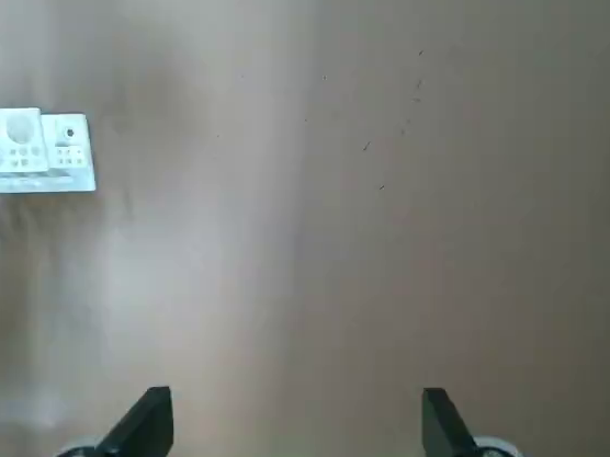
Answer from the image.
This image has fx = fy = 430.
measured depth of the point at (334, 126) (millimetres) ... 548
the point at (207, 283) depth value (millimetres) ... 602
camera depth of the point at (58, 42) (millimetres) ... 555
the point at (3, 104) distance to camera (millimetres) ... 574
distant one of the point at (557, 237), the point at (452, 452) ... point at (557, 237)
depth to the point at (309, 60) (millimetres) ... 535
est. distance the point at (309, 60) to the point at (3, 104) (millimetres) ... 403
